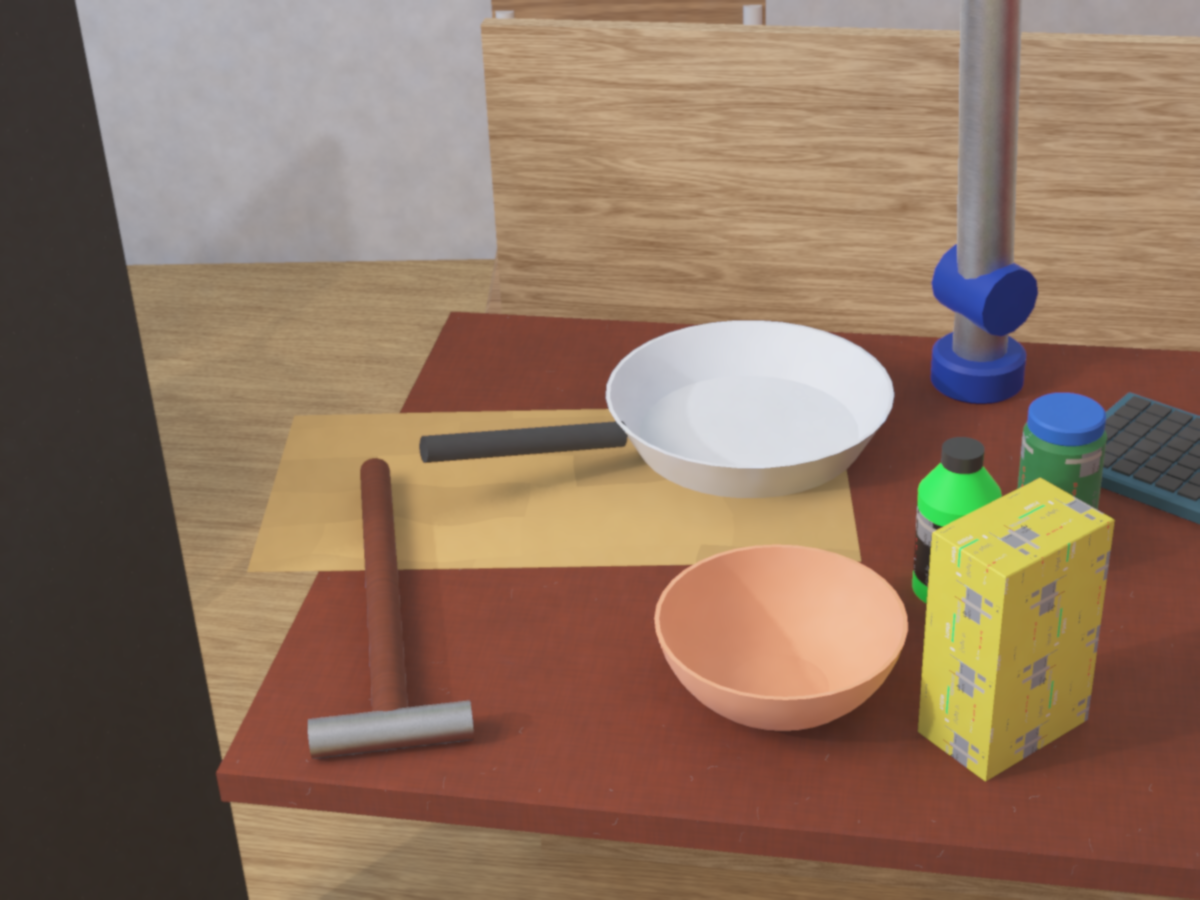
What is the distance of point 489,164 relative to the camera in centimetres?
387.3

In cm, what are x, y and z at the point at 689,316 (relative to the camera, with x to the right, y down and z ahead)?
(9.7, -14.5, 203.2)

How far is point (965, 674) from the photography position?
1208 mm

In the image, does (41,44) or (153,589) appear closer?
(41,44)

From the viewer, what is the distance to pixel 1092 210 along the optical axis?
1885mm

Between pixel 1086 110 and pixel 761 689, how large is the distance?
2.641ft

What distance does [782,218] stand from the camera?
1950 mm

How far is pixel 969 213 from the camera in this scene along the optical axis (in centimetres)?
154.8

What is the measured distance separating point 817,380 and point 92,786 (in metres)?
0.824

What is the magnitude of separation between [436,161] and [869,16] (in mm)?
923

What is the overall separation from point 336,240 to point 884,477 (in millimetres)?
2611

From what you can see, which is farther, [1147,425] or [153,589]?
[153,589]

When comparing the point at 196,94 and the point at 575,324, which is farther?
the point at 196,94

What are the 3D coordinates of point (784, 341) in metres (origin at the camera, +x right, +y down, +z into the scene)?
(0.164, -0.096, 1.666)

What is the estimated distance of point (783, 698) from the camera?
1211 millimetres

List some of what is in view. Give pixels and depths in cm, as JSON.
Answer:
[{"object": "hammer", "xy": [386, 651], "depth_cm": 132.8}, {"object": "box", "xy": [1013, 626], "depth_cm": 117.0}]

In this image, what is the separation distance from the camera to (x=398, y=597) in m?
1.395

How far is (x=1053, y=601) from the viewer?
1186 millimetres
